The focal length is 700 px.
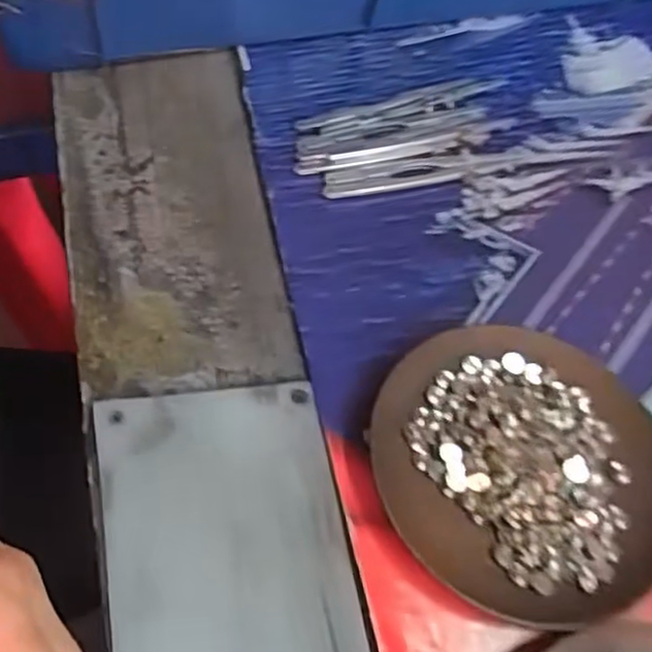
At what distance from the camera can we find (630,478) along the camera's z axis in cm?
31.8

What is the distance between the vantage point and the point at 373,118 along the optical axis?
0.38m

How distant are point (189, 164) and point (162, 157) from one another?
0.58 inches

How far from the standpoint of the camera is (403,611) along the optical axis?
28.3 centimetres

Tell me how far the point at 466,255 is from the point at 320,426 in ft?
0.38

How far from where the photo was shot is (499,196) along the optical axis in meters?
0.38

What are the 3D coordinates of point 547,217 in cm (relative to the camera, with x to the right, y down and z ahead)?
(10.3, -5.5, 37.9)

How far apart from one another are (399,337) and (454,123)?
128 mm

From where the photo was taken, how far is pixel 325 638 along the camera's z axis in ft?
0.88

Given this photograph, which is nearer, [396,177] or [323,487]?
[323,487]

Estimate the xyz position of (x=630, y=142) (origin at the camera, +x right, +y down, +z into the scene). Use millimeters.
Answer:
(151, -97, 407)

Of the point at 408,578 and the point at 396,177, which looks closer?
the point at 408,578

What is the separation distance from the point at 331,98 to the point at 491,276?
12.9 centimetres

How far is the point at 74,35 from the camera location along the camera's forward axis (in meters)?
0.34

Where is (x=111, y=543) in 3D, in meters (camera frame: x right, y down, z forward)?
(-0.085, 0.085, 0.265)

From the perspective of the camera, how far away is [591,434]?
32.2cm

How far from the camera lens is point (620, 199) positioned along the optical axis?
0.39 m

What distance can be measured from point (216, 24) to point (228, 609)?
0.937ft

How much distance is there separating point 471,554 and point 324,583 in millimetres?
59

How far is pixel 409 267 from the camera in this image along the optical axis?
13.81 inches
